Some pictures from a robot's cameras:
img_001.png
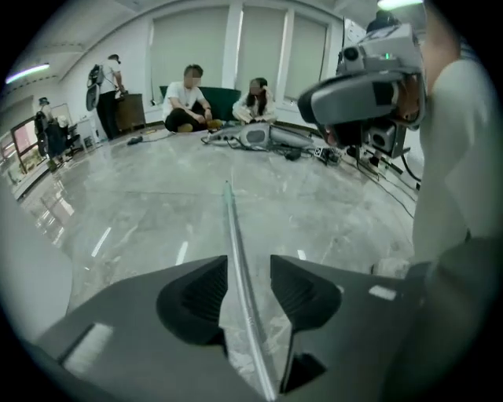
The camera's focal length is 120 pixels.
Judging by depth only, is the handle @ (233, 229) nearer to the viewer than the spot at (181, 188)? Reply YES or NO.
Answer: YES
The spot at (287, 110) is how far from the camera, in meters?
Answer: Around 1.87 m
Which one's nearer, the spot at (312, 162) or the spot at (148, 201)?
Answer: The spot at (148, 201)
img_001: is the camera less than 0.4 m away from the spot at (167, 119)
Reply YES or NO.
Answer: NO
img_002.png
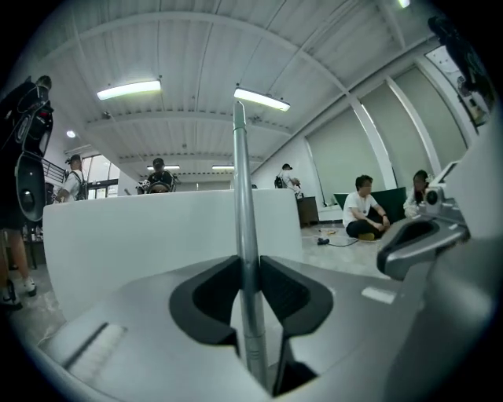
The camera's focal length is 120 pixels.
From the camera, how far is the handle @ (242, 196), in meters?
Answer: Around 0.11 m
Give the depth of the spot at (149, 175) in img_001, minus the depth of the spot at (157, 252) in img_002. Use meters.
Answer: 0.26 m
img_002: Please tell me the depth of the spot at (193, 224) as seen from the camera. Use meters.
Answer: Around 0.19 m
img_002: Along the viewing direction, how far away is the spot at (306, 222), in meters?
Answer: Around 2.81 m
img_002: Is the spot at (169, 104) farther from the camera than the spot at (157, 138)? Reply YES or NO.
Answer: NO
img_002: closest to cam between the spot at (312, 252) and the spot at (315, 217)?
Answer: The spot at (312, 252)
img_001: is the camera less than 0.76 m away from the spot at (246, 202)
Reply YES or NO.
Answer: YES
